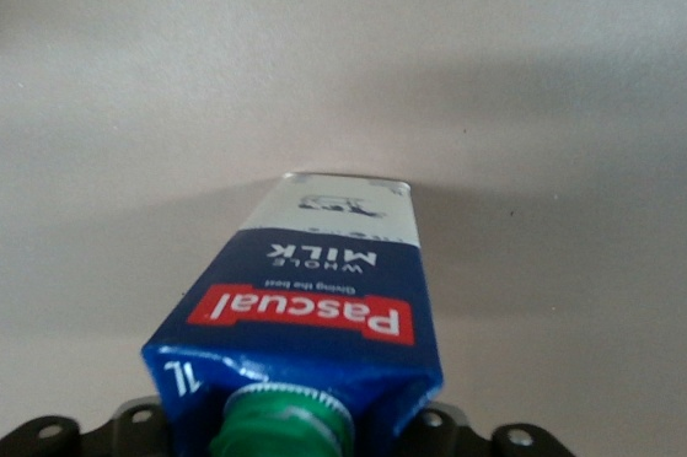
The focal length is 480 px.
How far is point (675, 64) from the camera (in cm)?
25.8
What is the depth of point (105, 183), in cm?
30.0
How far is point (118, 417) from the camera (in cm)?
11.5
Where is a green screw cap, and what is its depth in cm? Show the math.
Position in the image: (282, 446)
Edges: (211, 442), (353, 442)
Span in pixels = 353 - 211 = 142 px
Actual span ≈ 3.1 cm
Distance = focal length · actual span / span in pixels = 480 · 3.1 / 142 = 10.5 cm
